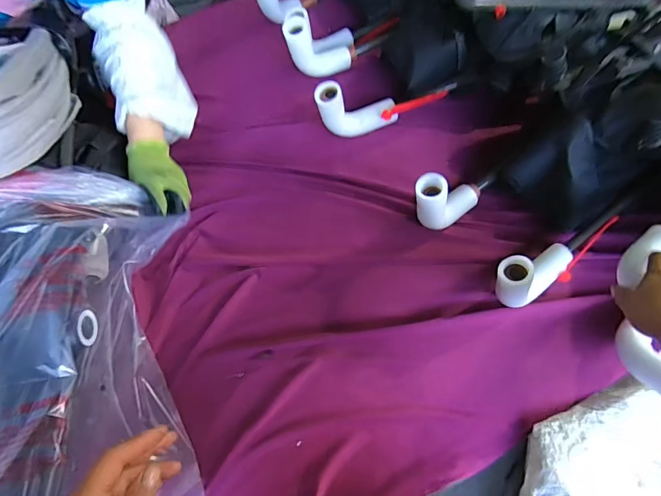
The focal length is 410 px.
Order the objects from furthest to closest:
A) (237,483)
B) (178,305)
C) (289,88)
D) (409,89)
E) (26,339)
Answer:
(289,88) > (409,89) > (178,305) > (237,483) > (26,339)

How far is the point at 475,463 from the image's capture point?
2.016 feet

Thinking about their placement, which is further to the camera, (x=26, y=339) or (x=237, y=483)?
(x=237, y=483)

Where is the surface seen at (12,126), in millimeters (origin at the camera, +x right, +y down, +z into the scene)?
(-455, -174, 590)

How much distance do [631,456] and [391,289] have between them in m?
0.439

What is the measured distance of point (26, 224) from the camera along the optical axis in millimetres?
588

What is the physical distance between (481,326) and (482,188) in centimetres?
28.0

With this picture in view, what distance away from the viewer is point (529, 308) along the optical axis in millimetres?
715

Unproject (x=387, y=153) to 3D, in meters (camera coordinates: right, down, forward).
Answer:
(0.130, -0.214, 0.934)

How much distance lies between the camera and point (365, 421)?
2.131ft

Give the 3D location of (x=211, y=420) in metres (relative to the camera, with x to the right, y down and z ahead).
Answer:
(-0.190, 0.276, 0.661)

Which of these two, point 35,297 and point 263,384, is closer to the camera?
point 35,297

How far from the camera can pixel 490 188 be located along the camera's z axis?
0.814m

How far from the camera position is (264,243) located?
85.4 cm

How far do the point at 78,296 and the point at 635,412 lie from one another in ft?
2.795

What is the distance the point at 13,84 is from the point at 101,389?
45.3cm

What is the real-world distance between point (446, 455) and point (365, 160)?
605 mm

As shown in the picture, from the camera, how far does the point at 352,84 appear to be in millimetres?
936

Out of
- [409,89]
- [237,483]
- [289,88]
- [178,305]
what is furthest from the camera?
[289,88]

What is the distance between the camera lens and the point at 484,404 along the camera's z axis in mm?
647

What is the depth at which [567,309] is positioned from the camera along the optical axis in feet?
2.383

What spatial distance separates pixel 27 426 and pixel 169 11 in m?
1.025

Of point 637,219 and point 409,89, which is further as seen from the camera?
point 409,89
